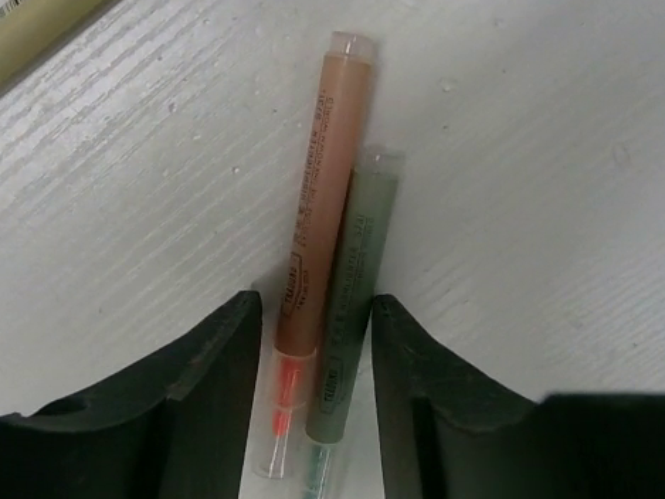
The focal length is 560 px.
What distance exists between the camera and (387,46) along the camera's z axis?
0.131 metres

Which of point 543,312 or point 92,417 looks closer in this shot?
point 92,417

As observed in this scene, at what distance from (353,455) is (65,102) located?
4.90 inches

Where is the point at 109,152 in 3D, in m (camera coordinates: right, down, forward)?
(-0.055, -0.024, 0.136)

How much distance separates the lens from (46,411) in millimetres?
72

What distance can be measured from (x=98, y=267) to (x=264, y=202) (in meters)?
0.047

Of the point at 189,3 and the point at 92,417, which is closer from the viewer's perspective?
the point at 92,417

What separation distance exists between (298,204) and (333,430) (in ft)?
0.215

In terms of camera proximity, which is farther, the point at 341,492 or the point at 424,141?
the point at 341,492

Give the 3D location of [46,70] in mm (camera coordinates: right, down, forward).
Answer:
(-68, -43, 130)

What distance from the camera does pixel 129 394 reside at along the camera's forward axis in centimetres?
8.0

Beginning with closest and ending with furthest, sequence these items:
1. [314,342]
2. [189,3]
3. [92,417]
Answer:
[92,417], [189,3], [314,342]

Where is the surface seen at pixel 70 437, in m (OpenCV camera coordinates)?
(-0.022, 0.015, 0.045)

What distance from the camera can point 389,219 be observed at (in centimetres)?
14.3

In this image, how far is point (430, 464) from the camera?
6.1 centimetres

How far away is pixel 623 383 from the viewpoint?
0.529ft

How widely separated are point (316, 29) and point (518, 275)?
3.25 inches

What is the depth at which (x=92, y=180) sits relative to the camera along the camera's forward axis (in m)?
0.138

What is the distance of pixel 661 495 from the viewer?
0.031m

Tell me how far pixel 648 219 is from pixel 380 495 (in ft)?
0.365

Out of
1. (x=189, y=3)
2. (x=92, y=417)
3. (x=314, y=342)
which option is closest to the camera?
(x=92, y=417)

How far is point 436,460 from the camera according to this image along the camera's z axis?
55 millimetres

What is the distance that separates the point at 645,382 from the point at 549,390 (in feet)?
0.094
